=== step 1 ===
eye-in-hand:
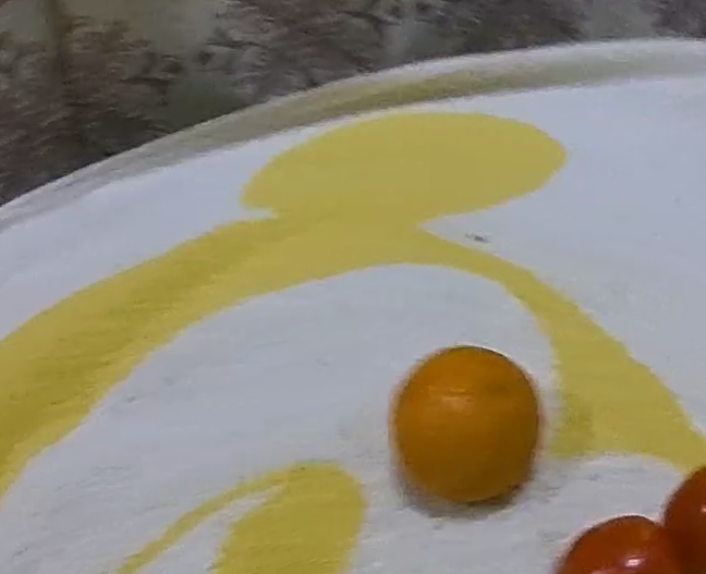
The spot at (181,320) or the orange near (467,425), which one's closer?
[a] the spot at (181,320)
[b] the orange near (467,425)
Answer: [b]
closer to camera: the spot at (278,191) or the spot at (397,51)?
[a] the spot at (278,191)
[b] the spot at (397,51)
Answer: [a]
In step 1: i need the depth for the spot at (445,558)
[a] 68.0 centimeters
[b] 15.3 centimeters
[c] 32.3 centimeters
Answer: [b]
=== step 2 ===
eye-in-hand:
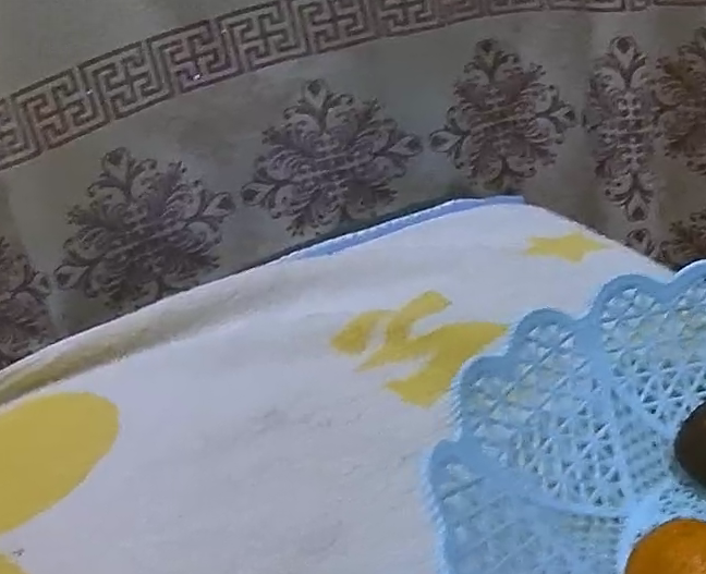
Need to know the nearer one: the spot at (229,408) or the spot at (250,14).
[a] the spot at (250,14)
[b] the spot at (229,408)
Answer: [b]
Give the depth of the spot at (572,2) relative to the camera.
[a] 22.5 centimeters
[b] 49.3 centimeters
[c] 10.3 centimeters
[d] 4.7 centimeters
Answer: [b]
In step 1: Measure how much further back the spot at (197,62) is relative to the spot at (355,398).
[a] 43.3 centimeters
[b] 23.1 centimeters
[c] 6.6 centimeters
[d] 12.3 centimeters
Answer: [b]
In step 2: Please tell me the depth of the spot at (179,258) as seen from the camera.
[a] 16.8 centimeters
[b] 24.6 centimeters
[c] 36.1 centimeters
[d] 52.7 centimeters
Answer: [d]
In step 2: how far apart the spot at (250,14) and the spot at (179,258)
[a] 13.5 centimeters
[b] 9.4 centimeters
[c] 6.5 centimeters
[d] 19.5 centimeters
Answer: [d]
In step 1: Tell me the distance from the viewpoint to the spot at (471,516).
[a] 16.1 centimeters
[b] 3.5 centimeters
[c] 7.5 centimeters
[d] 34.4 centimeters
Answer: [a]
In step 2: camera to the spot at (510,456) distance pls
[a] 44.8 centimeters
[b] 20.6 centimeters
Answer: [b]
